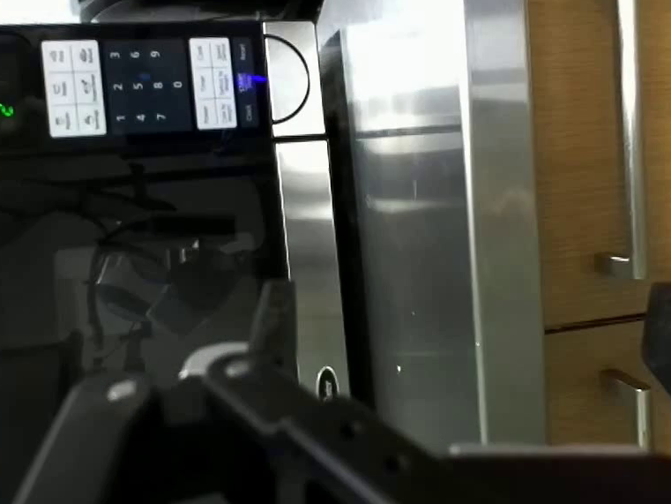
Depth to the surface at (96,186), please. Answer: 0.458 m
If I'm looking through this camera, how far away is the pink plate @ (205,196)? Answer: Not found
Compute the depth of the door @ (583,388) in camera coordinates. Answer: 0.362 m
